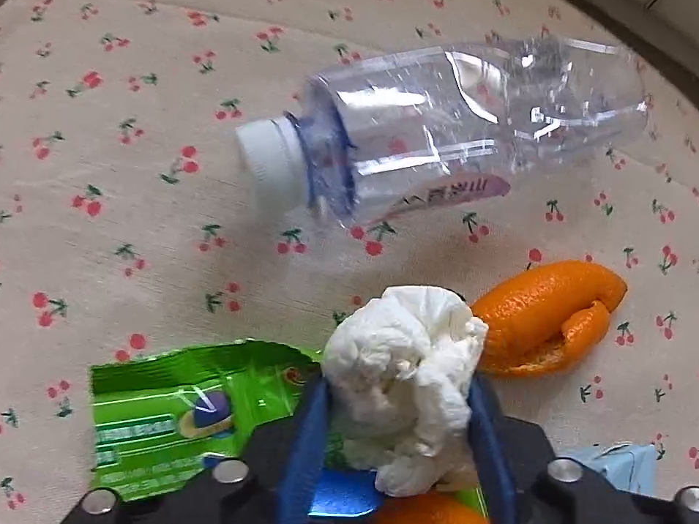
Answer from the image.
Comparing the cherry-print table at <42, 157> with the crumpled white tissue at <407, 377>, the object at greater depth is the cherry-print table.
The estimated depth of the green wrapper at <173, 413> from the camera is 12.6 cm.
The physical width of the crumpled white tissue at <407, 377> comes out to 3.5 cm.
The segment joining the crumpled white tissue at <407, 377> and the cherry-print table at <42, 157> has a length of 17.5 cm.
